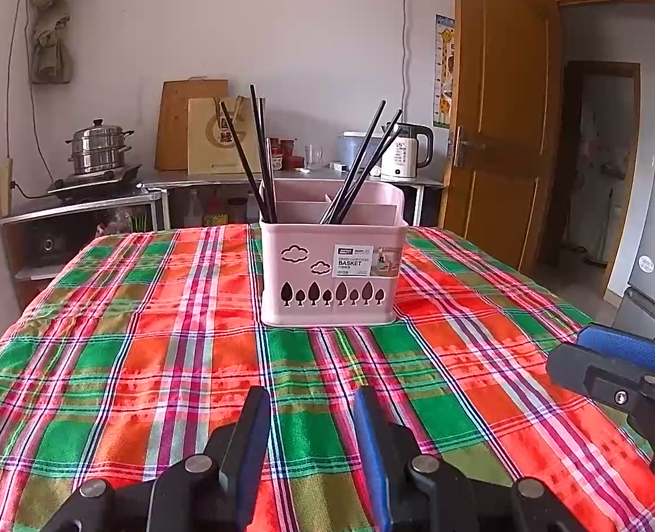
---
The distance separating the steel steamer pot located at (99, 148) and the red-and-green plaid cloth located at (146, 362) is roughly 50.4 inches.
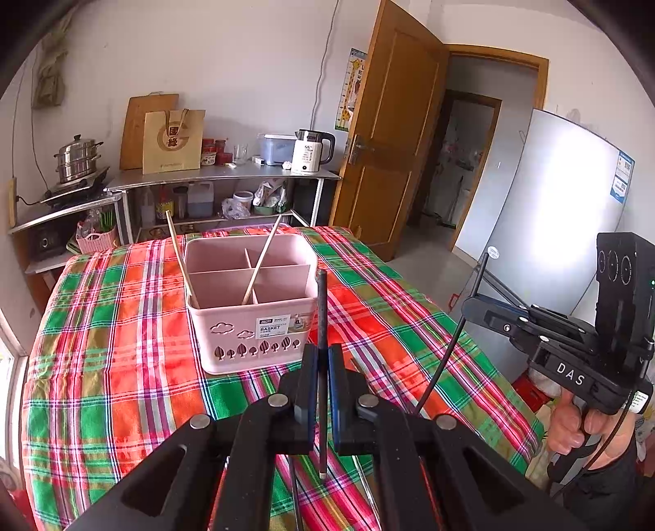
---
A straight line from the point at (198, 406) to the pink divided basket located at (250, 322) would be 4.8 inches long.
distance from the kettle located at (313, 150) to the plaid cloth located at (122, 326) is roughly 45.7 inches
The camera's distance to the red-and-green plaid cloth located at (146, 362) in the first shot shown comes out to 11.2 inches.
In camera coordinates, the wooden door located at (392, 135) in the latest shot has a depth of 53.2 inches.
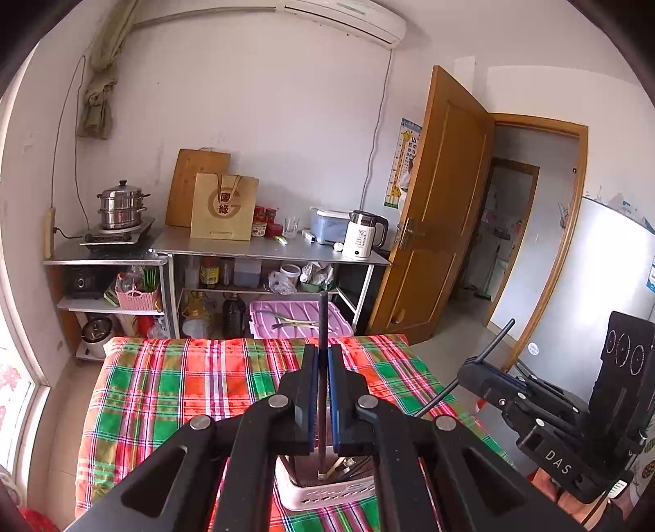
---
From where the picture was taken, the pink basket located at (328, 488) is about 8.7 inches away.
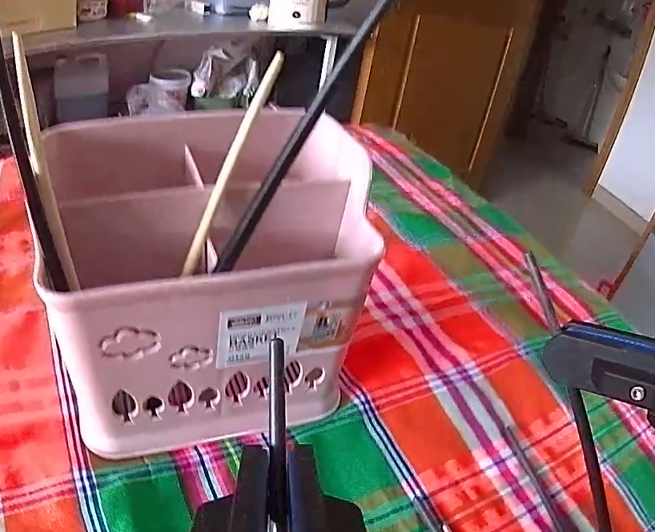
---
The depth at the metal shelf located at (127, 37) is 37.4 inches.
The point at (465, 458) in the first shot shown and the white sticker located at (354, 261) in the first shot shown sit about 8.4 inches from each other.
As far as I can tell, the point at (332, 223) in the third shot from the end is 60.1 inches from the camera.
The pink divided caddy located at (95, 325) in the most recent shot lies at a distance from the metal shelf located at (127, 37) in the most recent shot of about 39.7 inches.
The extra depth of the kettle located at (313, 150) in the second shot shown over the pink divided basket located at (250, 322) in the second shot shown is 34.7 inches.
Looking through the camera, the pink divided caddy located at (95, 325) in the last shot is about 6.9 inches away.
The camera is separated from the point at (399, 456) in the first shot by 3.1 inches.
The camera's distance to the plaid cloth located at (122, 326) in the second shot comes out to 11.5 inches.
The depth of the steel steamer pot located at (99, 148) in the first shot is 45.6 inches.
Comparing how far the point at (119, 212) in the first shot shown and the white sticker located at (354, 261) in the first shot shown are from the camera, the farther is the point at (119, 212) in the first shot shown.
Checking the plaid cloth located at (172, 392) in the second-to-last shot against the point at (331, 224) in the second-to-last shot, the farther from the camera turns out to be the point at (331, 224) in the second-to-last shot.
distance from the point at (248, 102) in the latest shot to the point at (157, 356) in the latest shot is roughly 57.0 inches
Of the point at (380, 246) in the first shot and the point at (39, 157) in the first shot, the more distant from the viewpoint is the point at (39, 157) in the first shot.
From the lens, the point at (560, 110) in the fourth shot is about 134.6 inches away.
